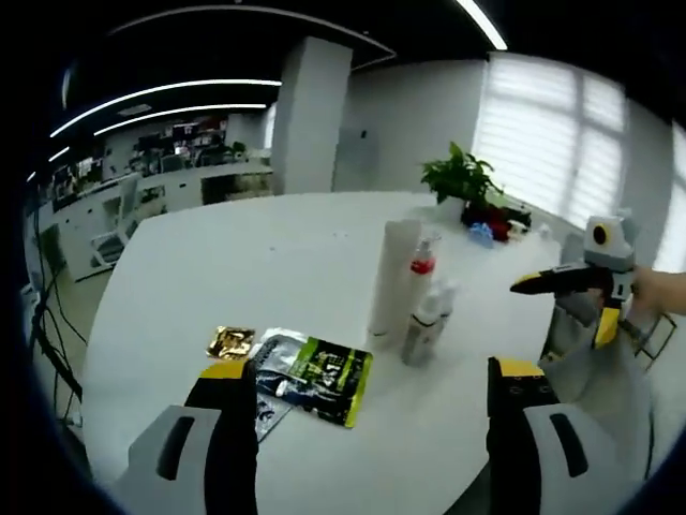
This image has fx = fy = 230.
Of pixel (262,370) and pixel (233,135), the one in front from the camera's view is pixel (262,370).
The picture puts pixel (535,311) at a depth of 1.5 feet.
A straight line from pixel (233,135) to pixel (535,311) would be 22.3 feet long.
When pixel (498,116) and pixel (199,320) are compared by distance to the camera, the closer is pixel (199,320).
